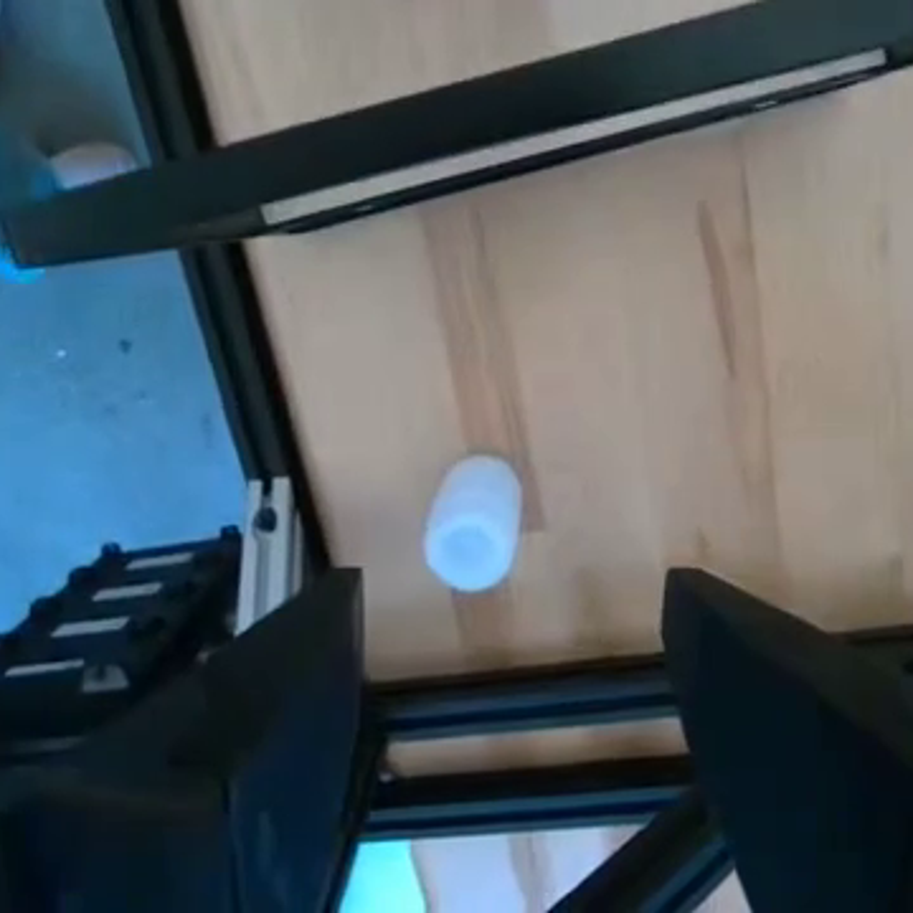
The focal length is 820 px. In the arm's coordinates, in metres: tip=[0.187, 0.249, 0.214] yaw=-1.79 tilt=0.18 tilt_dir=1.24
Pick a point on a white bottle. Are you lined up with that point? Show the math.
White bottle: at (470, 536)
Where the gripper would land: (579, 313)
Error right in the picture: about -0.031 m
Error up in the picture: about -0.071 m
Picture right, in the arm's axes = (cos(yaw), sin(yaw)) = (cos(-1.79), sin(-1.79)) = (-0.217, -0.976)
Picture up, in the arm's axes = (-sin(yaw), cos(yaw)) = (0.976, -0.217)
Move = error right * picture right + error up * picture up = -0.031 * (-0.217, -0.976) + (-0.071) * (0.976, -0.217) = (-0.063, 0.046) m
New position = tip + move = (0.187, 0.249) + (-0.063, 0.046) = (0.124, 0.295) m
Length of the move = sqrt((-0.063)^2 + 0.046^2) = 0.078 m
Lined up (within 0.02 m)? 0.078 >= 0.02, so no
